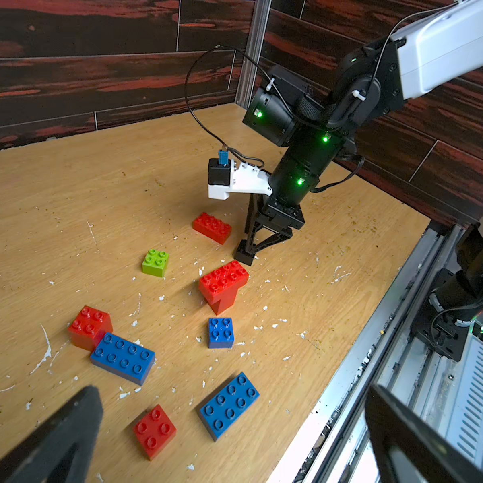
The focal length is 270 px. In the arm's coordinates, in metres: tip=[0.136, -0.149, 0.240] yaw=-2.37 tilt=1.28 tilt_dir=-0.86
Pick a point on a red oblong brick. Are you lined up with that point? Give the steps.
Red oblong brick: pixel (211, 226)
Spot straight below the gripper: below the image
Error right in the image ~ 0.015 m
Error up in the image ~ 0.326 m
Image right, in the arm's axes = (cos(yaw), sin(yaw)) = (cos(-2.37), sin(-2.37)) = (-0.717, -0.697)
Image up, in the arm's axes = (-sin(yaw), cos(yaw)) = (0.697, -0.717)
Move = error right * image right + error up * image up = 0.015 * (-0.717, -0.697) + 0.326 * (0.697, -0.717) = (0.216, -0.244) m
New position = tip + move = (0.136, -0.149) + (0.216, -0.244) = (0.352, -0.393) m
Length of the move = sqrt(0.216**2 + (-0.244)**2) = 0.326 m
Lined up (within 0.02 m)? 0.326 >= 0.02, so no
